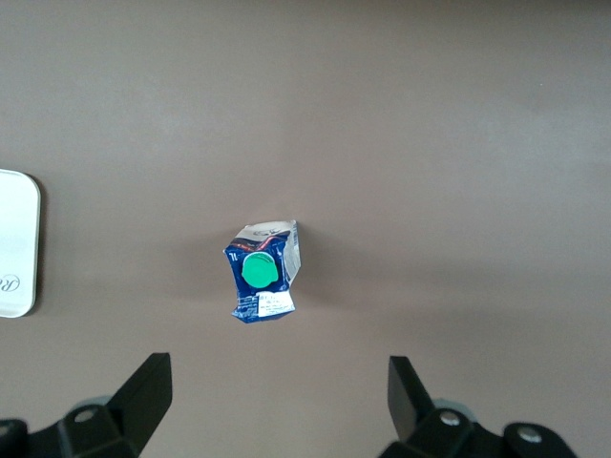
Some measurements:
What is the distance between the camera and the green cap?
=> ~34.7 centimetres
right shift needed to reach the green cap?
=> no
